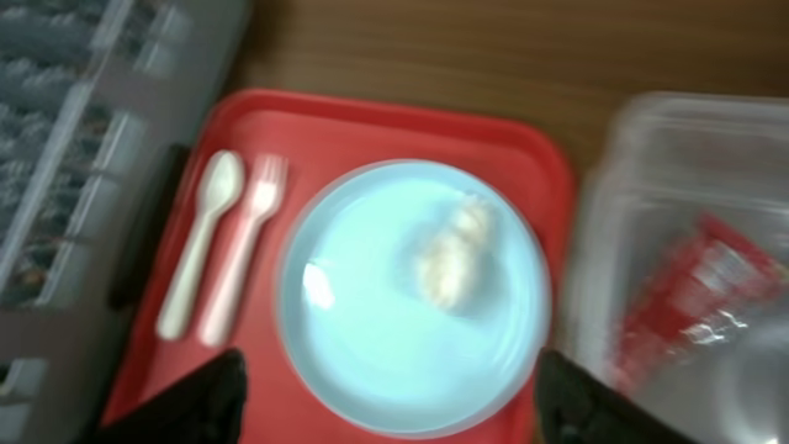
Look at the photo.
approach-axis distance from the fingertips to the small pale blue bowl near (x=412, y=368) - 13.8 cm
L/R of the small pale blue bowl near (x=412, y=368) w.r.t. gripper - Right
